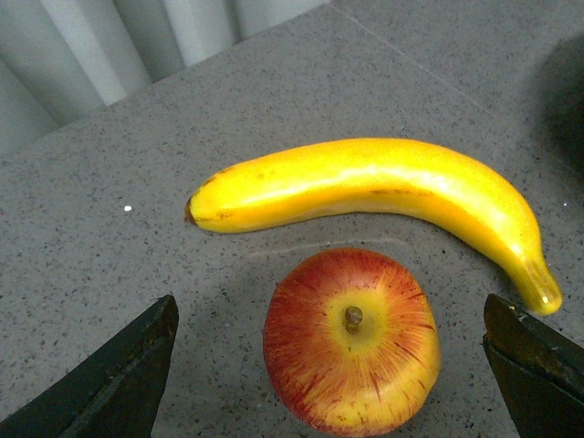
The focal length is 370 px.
Input: Relative to the point where the closed fingertips meet, find the position of the banana along the camera axes x right, y down, z forward. Give the answer in cm.
Output: (6.1, -4.3, 8.5)
Input: Estimate the apple's position minus the fingertip point, component-wise along the camera axes x right, y down, z forward, in cm.
Output: (1.2, 2.1, 2.2)
